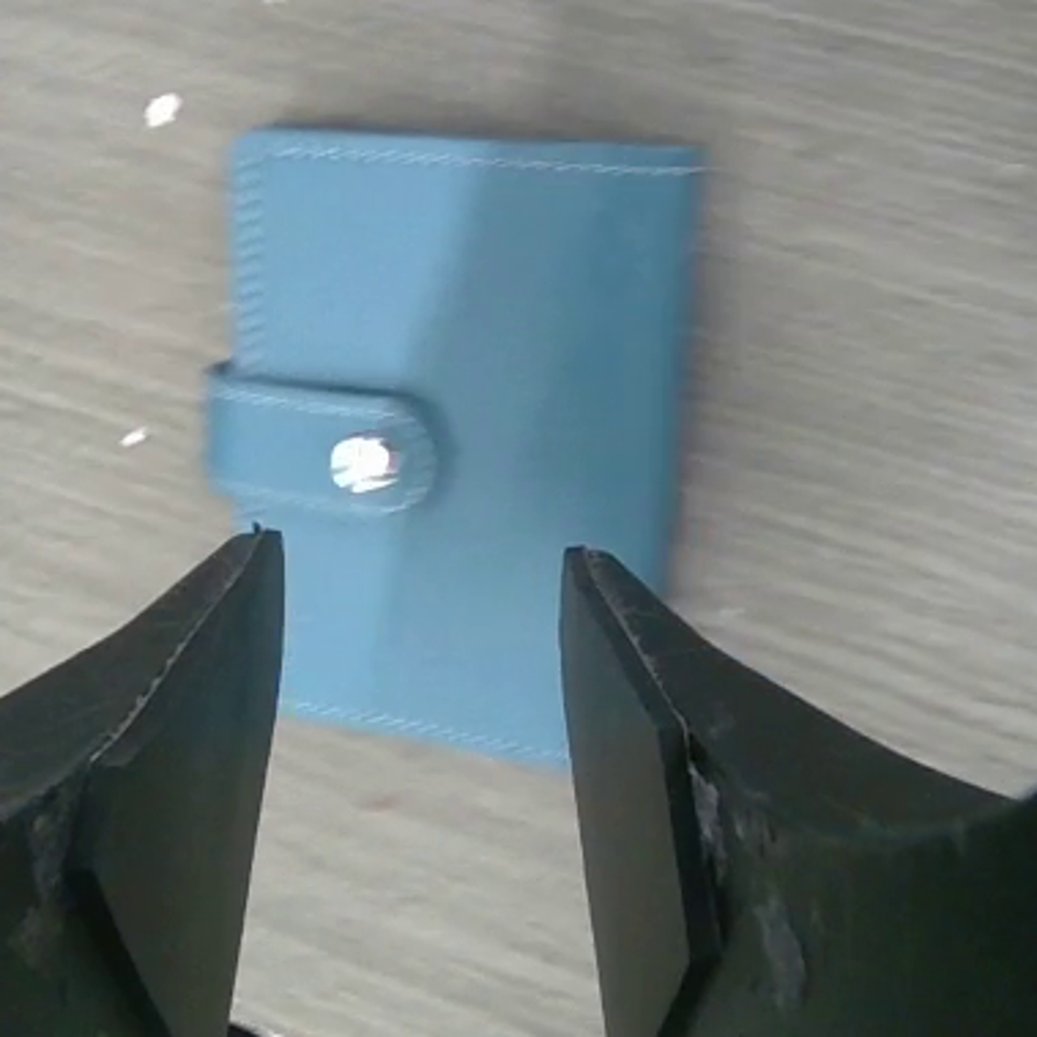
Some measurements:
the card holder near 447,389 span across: 7.9 cm
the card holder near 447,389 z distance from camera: 19.3 cm
